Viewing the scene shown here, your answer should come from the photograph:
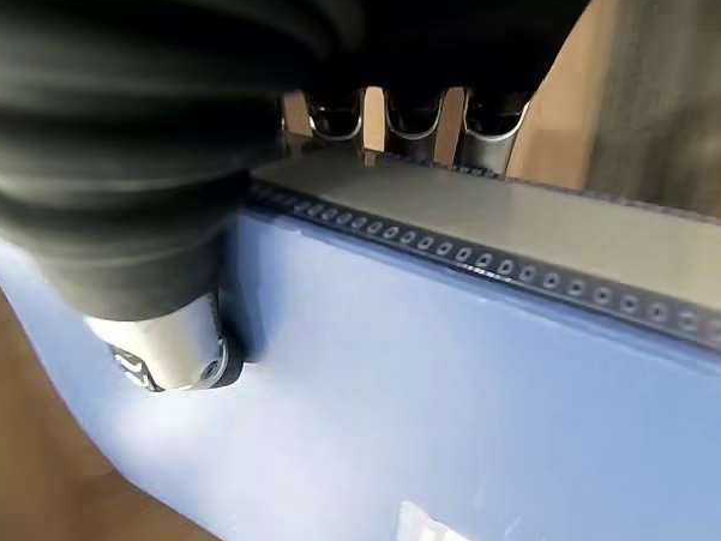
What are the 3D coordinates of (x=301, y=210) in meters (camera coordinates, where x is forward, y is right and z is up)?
(0.086, -0.014, 0.014)

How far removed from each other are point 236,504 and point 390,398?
0.391 feet

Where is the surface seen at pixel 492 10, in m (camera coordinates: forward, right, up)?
(0.081, 0.027, 0.053)

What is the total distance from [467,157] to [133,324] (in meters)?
0.129

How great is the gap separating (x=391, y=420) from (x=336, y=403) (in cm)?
1.5

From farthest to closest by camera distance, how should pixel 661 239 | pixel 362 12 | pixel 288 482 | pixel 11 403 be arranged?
pixel 11 403 → pixel 288 482 → pixel 661 239 → pixel 362 12

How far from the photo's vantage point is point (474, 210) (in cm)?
9.2

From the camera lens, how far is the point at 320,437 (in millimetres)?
108

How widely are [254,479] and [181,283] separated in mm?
101

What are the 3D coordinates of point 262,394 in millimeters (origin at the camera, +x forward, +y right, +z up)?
(109, -29, -36)

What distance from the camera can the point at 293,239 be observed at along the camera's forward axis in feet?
0.268

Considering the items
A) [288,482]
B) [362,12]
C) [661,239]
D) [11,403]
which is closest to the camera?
[362,12]

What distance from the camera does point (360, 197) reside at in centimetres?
9.2

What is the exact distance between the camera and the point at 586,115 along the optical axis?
62.7 centimetres

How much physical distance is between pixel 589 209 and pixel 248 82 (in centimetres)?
8.4

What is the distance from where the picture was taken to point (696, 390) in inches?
2.74

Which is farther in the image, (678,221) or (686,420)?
(678,221)

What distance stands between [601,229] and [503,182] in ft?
0.087

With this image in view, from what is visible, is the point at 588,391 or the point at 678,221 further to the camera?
the point at 678,221

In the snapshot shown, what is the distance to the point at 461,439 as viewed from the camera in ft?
0.286

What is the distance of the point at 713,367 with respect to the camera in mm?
70

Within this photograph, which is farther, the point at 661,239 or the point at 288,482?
the point at 288,482

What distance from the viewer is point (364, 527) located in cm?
12.4
